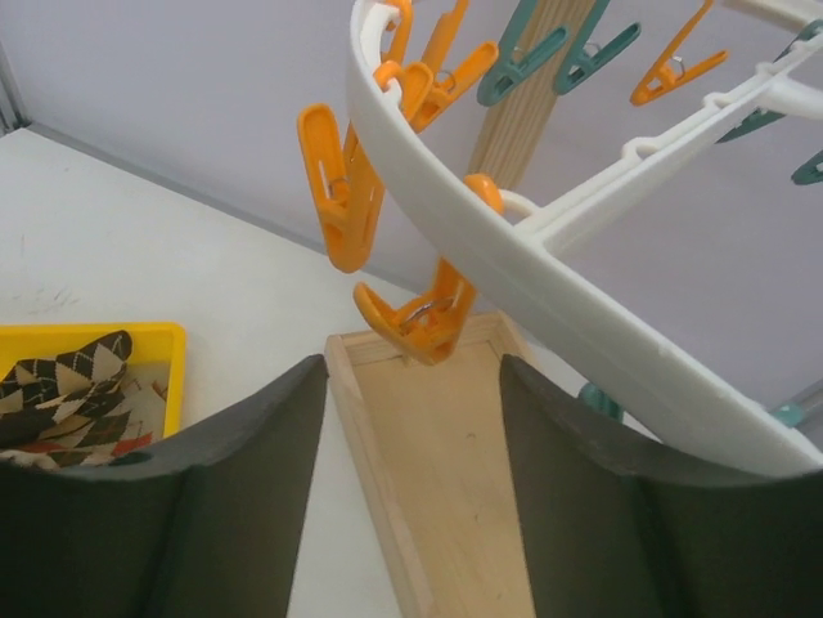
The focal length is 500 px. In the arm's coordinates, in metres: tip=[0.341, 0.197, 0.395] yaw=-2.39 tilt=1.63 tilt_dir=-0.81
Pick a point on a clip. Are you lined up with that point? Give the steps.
Clip: pixel (589, 63)
Spot straight below the gripper: below the image
Error right in the image ≈ 0.107 m
Error up in the image ≈ 0.234 m
Image right, in the arm's axes = (cos(yaw), sin(yaw)) = (cos(-2.39), sin(-2.39)) = (-0.731, -0.683)
Image up, in the arm's axes = (-sin(yaw), cos(yaw)) = (0.683, -0.731)
Move = error right * image right + error up * image up = 0.107 * (-0.731, -0.683) + 0.234 * (0.683, -0.731) = (0.082, -0.244) m
Goal = tip + move = (0.341, 0.197) + (0.082, -0.244) = (0.423, -0.047) m
Distance to move = sqrt(0.082^2 + (-0.244)^2) = 0.257 m
Lined up (within 0.02 m)? 0.257 >= 0.02, so no
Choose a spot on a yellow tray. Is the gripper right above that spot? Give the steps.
Yellow tray: pixel (158, 341)
Spot straight below the gripper: below the image
Error right in the image ≈ -0.193 m
Error up in the image ≈ 0.240 m
Image right, in the arm's axes = (cos(yaw), sin(yaw)) = (cos(-2.39), sin(-2.39)) = (-0.731, -0.683)
Image up, in the arm's axes = (-sin(yaw), cos(yaw)) = (0.683, -0.731)
Move = error right * image right + error up * image up = -0.193 * (-0.731, -0.683) + 0.240 * (0.683, -0.731) = (0.305, -0.044) m
Goal = tip + move = (0.341, 0.197) + (0.305, -0.044) = (0.646, 0.153) m
Distance to move = sqrt(0.305^2 + (-0.044)^2) = 0.308 m
Lined up (within 0.02 m)? 0.308 >= 0.02, so no
